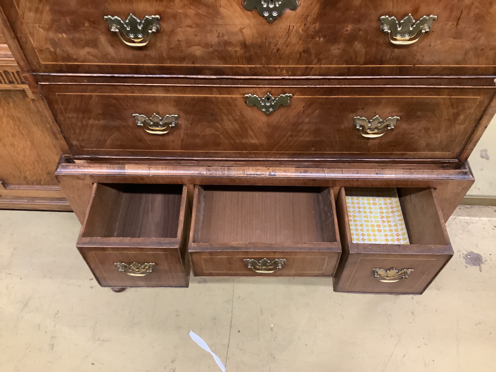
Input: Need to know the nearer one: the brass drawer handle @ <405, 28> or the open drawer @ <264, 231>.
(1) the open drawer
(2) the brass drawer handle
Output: (2)
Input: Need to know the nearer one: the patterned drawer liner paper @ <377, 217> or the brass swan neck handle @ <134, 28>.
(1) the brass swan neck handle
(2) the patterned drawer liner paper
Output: (1)
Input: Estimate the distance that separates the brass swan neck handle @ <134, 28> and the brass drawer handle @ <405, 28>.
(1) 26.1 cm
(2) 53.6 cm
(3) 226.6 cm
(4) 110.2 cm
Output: (2)
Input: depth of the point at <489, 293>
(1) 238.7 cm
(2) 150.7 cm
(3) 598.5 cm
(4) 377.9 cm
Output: (2)
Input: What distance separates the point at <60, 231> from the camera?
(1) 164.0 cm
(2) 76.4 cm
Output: (1)
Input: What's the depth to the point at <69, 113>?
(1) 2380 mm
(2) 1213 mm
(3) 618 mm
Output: (2)
